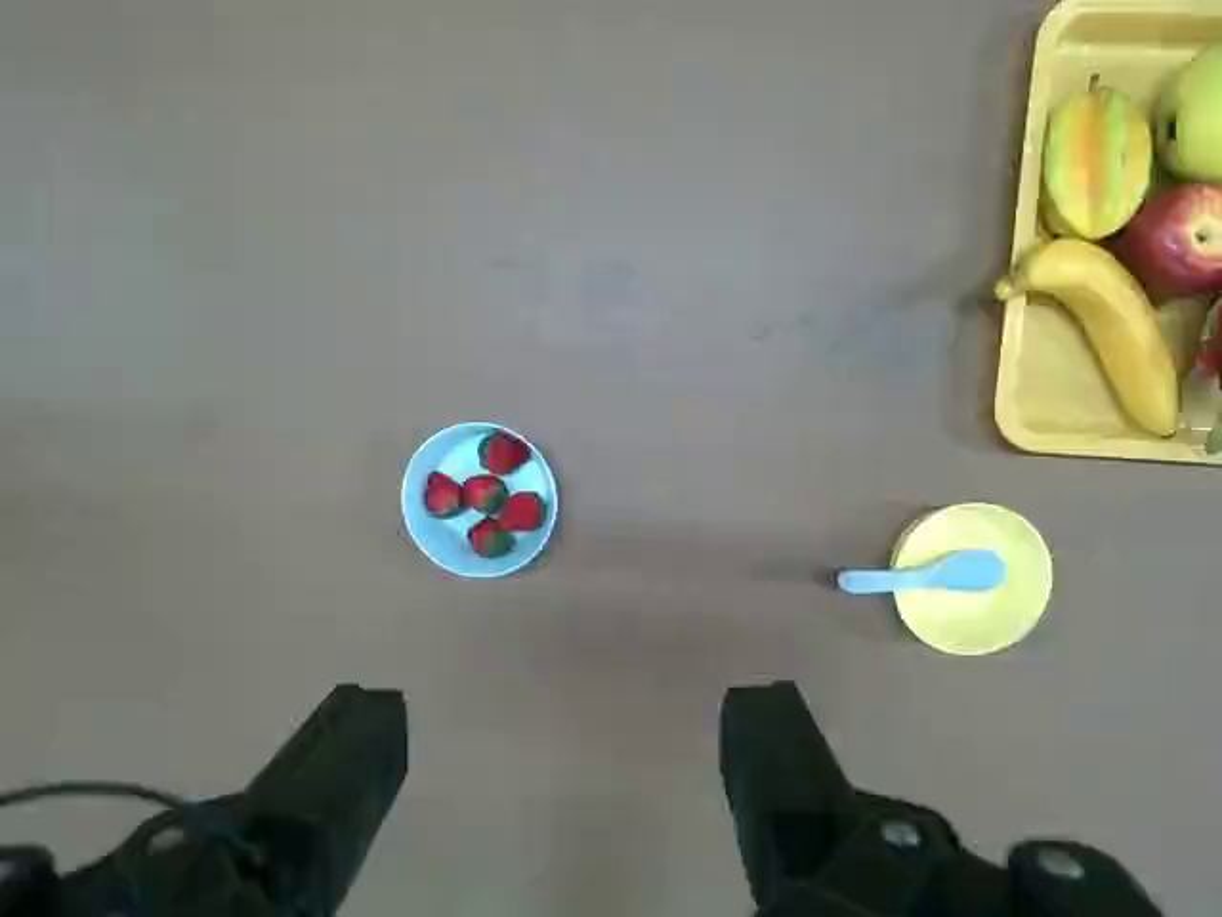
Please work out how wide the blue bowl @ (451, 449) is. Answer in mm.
Approximately 118 mm.

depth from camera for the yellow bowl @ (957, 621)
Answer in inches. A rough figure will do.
Roughly 23 in from the viewpoint.

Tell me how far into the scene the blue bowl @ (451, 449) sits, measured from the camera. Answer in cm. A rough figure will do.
59 cm.

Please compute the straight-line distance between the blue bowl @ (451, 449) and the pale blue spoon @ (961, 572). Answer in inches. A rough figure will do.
Somewhere around 16 in.

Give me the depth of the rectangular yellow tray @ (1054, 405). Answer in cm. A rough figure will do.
That's 58 cm.

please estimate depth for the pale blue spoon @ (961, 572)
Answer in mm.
Its depth is about 578 mm.

